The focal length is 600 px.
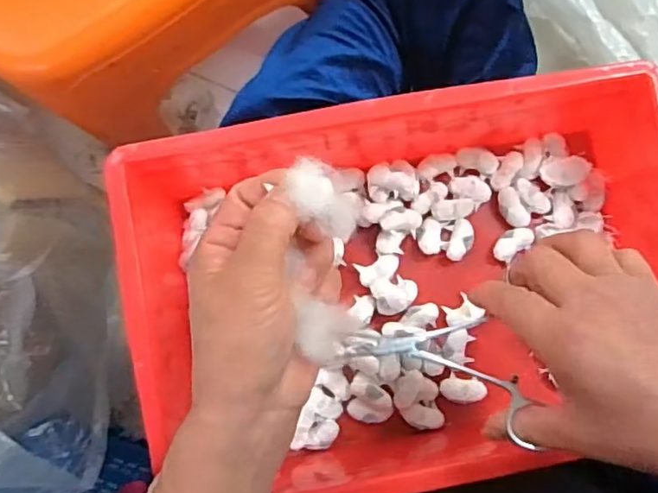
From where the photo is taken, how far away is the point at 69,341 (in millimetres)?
610

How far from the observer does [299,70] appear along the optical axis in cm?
52.3

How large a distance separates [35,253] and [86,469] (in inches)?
8.86

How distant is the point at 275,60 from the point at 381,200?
178 mm

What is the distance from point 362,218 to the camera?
0.455m

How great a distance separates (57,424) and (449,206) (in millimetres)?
441

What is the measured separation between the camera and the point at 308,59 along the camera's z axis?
0.537 metres

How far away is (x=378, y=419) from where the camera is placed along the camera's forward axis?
1.446 ft

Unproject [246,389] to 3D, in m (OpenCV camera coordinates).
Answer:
(-0.038, 0.069, 0.287)

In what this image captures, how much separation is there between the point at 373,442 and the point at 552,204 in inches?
9.11

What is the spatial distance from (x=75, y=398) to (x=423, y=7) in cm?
51.9

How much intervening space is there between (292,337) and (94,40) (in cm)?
34.8

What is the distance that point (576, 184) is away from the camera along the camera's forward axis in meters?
0.449

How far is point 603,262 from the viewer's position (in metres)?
0.299

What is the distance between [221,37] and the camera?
1.934ft

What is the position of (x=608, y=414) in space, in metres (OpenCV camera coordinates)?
(0.129, 0.078, 0.259)

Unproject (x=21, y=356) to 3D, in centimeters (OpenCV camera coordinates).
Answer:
(-26.9, 10.0, 55.6)

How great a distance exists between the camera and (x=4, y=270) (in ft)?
1.818
